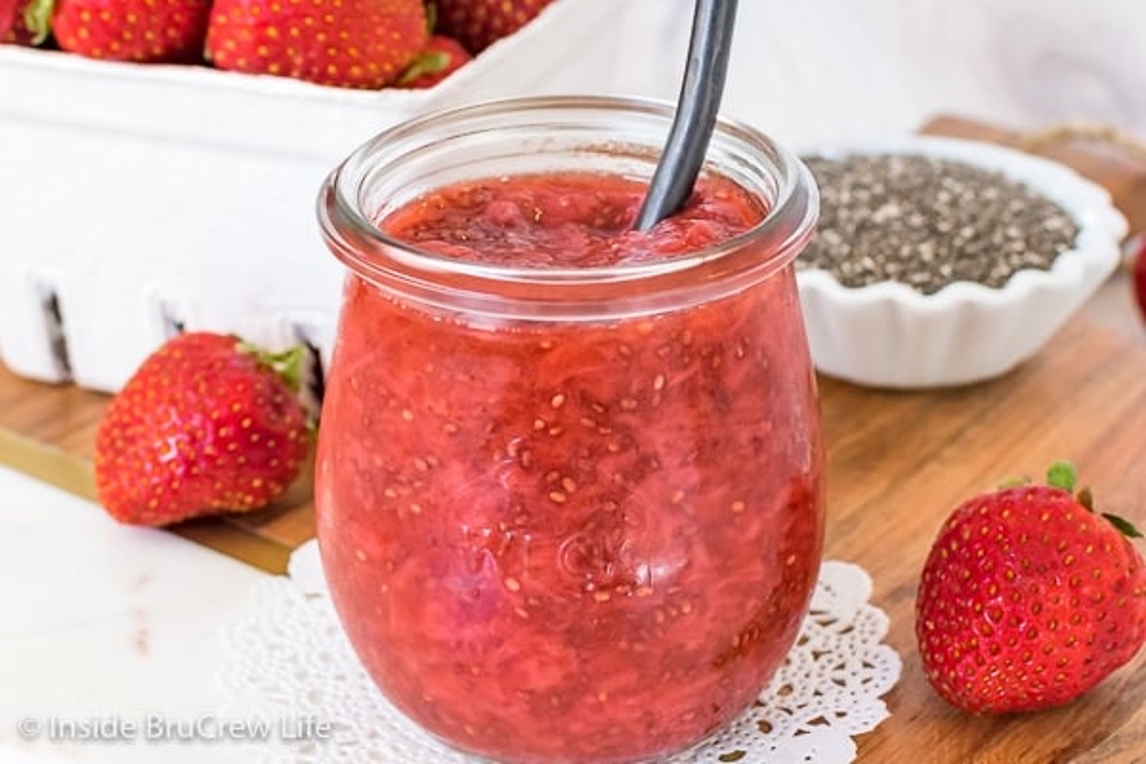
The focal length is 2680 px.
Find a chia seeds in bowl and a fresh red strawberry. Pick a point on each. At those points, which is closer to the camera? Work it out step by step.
Chia seeds in bowl: at (946, 258), depth ≈ 47.7 cm
Fresh red strawberry: at (201, 432), depth ≈ 41.8 cm
Depths: 41.8 < 47.7
Closer: fresh red strawberry
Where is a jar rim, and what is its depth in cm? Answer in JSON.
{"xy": [562, 279], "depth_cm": 34.2}
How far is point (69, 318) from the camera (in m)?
0.465
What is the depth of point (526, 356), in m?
0.347
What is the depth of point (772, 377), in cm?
35.9
